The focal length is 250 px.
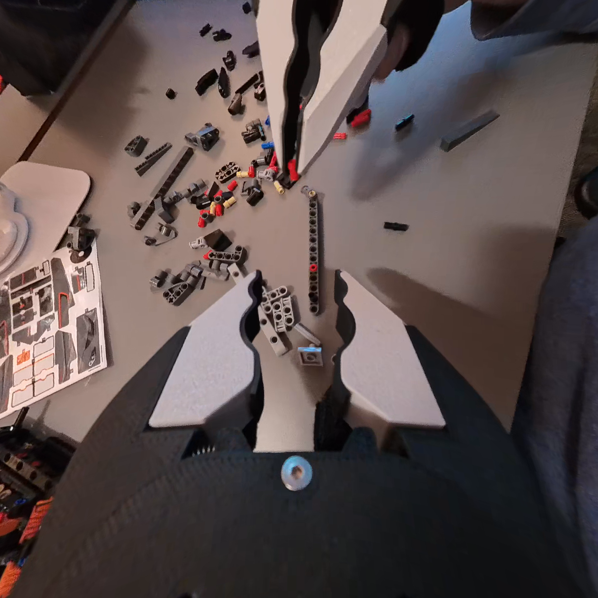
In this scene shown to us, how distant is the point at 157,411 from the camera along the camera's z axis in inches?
2.53

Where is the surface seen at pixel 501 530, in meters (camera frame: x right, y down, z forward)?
(0.036, 0.041, 0.045)

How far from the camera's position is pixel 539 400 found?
0.462 feet

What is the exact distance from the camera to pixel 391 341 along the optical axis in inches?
3.37

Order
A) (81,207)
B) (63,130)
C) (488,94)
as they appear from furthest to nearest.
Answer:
1. (63,130)
2. (81,207)
3. (488,94)

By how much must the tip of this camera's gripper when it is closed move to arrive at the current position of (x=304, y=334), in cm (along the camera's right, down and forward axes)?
(0.4, 4.1, 3.1)

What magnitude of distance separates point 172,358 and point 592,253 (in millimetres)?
214

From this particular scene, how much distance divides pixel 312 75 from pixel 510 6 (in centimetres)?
16.9

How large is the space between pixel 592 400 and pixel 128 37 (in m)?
0.623

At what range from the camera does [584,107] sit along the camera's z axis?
0.183m

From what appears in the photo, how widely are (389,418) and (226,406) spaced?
42 millimetres

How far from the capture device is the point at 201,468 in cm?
5.0

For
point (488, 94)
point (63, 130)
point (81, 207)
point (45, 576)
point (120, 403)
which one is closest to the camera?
point (45, 576)

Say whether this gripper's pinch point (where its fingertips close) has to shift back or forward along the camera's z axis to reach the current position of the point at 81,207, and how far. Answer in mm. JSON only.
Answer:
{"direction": "forward", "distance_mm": 133}

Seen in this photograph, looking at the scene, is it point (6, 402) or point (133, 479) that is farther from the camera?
point (6, 402)

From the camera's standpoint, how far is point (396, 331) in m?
0.090

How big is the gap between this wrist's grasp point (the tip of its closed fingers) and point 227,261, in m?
0.088

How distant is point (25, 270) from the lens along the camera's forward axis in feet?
0.887

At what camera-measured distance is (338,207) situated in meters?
0.209

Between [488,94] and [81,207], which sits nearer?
[488,94]

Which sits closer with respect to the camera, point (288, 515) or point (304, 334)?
point (288, 515)

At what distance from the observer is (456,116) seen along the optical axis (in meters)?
0.206

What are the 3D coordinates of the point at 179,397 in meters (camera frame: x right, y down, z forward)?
(-0.032, 0.026, 0.068)

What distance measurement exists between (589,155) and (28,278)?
4.939 feet

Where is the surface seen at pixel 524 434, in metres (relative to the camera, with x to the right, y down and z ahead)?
(0.128, 0.077, 0.142)

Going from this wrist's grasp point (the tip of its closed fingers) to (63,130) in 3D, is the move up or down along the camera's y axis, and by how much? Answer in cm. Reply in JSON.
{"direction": "up", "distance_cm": 21.0}

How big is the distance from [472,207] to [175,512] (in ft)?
0.748
